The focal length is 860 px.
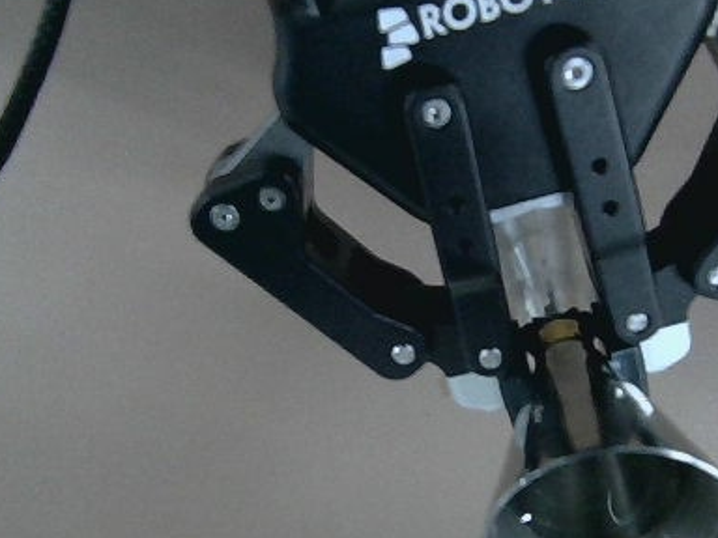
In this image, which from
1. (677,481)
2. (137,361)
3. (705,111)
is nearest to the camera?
(677,481)

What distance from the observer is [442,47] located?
151 millimetres

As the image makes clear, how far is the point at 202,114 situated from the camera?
14.16 inches

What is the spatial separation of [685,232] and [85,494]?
30.3 cm

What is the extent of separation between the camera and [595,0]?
0.484ft

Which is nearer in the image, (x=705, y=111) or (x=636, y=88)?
(x=636, y=88)

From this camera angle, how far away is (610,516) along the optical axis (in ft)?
0.527

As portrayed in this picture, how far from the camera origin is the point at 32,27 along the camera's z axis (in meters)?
0.356

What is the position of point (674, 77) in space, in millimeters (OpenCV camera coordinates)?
(57, -35, 155)

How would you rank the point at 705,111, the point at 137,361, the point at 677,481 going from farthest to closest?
the point at 137,361 > the point at 705,111 > the point at 677,481

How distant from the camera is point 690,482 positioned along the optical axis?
0.487 feet

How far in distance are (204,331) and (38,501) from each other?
4.27 inches

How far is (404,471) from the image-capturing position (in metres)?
0.381

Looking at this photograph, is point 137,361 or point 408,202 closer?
point 408,202

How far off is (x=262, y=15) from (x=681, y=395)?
23.9cm

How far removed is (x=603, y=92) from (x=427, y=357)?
6.5 centimetres

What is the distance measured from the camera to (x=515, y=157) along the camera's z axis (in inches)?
6.37

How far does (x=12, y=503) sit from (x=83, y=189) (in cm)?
14.4

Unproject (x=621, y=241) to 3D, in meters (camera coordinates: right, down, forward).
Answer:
(0.051, -0.005, 0.165)

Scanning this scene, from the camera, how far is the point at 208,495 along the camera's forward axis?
0.386 m

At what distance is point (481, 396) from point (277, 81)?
80 mm

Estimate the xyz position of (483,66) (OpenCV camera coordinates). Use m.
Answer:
(0.022, -0.035, 0.153)

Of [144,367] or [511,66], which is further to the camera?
[144,367]
